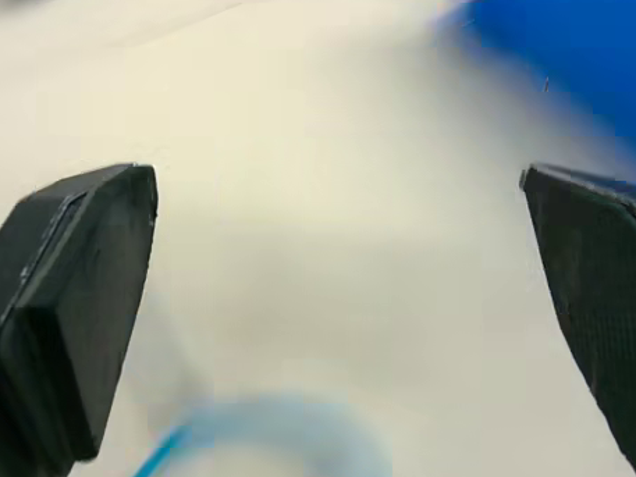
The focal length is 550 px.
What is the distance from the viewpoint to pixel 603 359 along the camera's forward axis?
7.6cm

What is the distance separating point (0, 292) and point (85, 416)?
1.9 cm

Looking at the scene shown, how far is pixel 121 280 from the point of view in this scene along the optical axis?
0.079 m

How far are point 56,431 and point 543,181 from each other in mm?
82

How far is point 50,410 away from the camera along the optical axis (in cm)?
6.3

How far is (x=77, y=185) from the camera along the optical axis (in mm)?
72

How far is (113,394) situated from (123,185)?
0.029 m

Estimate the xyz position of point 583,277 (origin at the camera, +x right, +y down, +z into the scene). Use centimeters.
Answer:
(3.8, 0.5, 8.0)

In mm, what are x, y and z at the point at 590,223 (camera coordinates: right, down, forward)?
(38, -2, 78)

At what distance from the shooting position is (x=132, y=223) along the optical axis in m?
0.085

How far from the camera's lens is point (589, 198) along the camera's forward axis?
79 millimetres

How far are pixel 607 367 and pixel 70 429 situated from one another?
6.9cm

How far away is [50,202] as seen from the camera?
0.069m

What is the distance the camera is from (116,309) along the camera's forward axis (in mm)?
76

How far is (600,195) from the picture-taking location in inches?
3.02

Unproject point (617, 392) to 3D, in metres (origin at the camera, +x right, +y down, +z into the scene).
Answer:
(0.039, 0.020, 0.073)

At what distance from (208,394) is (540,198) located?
10.4 cm
